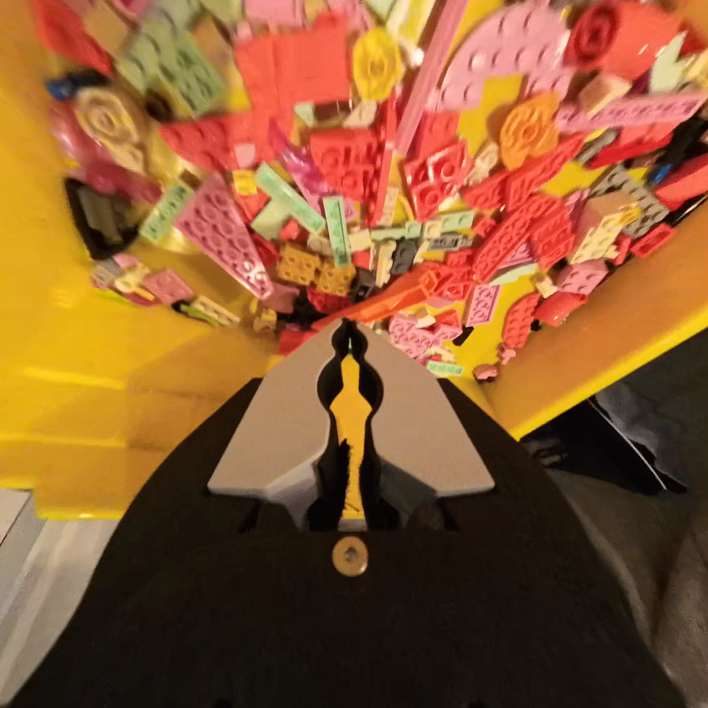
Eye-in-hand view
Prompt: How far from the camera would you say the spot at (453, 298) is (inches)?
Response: 6.7in

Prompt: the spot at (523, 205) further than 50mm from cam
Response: yes

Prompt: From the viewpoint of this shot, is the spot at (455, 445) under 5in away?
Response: yes

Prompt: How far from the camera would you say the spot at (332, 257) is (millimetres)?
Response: 144mm

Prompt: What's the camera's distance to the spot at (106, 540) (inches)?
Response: 71.1in

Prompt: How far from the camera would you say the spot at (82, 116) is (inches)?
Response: 3.7in

